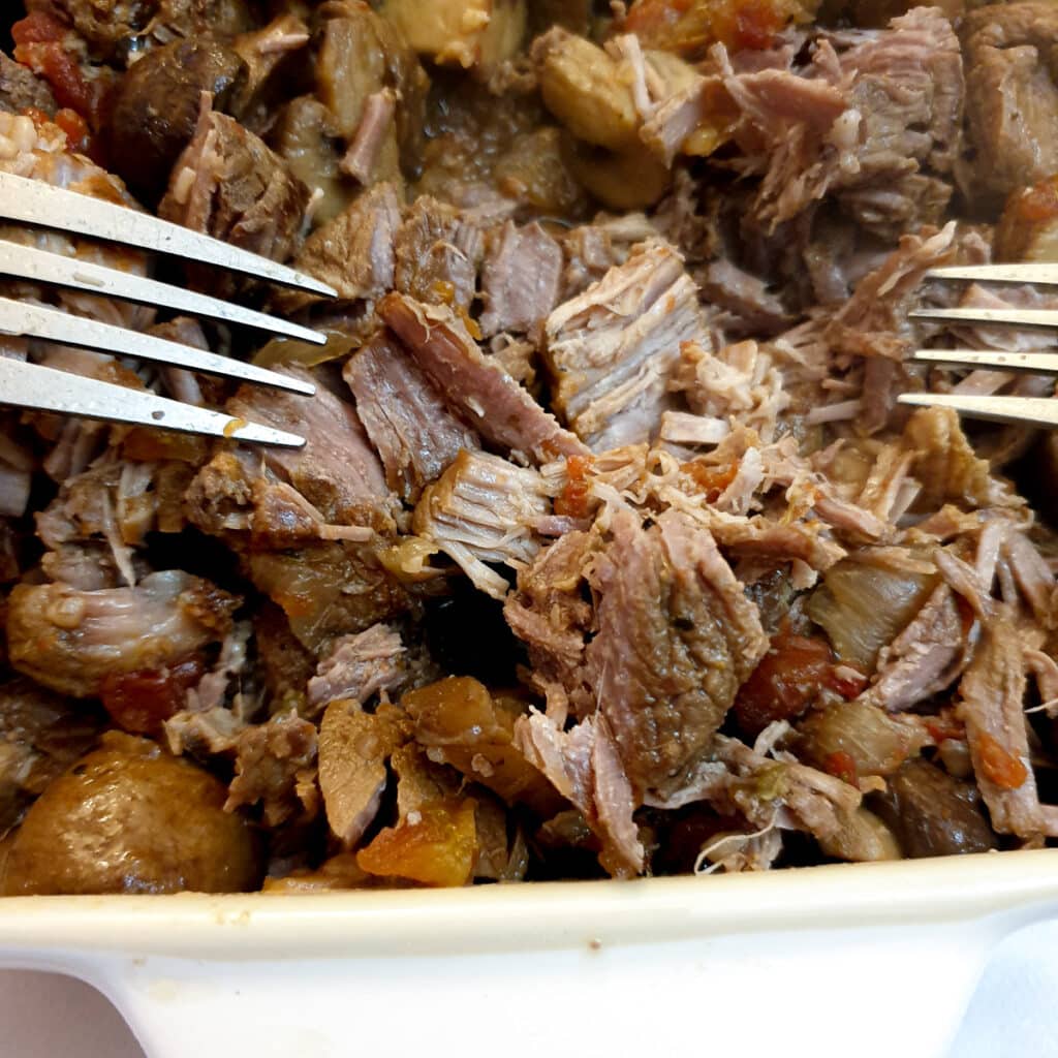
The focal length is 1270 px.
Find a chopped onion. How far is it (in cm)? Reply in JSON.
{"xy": [867, 609], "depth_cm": 22.1}
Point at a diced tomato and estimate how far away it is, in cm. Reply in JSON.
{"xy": [55, 62], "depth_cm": 24.4}
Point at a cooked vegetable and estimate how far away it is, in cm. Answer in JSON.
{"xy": [167, 107], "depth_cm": 22.8}
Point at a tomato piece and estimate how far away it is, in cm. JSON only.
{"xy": [783, 681], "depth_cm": 21.2}
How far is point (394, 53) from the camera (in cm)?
26.0
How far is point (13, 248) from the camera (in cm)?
20.0
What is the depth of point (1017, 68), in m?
0.263
